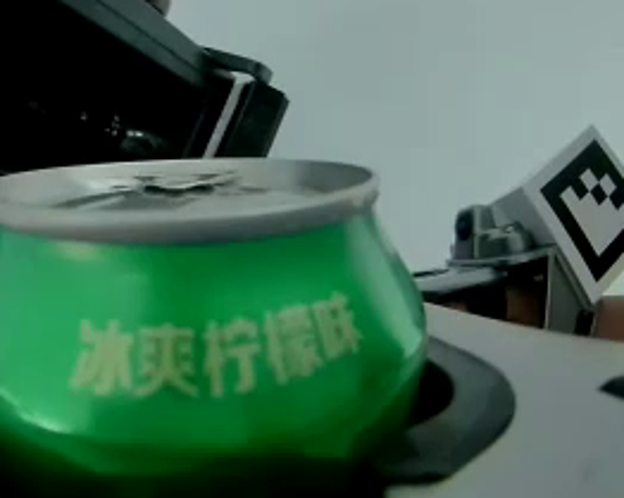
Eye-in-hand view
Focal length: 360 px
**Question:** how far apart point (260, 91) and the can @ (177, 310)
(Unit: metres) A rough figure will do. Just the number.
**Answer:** 0.31

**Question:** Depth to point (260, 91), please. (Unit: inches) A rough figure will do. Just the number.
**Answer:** 13

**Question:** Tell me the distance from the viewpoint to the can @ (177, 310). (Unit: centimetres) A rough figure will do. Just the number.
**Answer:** 6

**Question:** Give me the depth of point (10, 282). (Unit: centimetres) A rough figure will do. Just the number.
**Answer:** 5

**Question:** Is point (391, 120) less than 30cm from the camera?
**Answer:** no

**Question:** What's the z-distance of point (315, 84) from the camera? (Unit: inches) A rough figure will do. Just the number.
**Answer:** 26

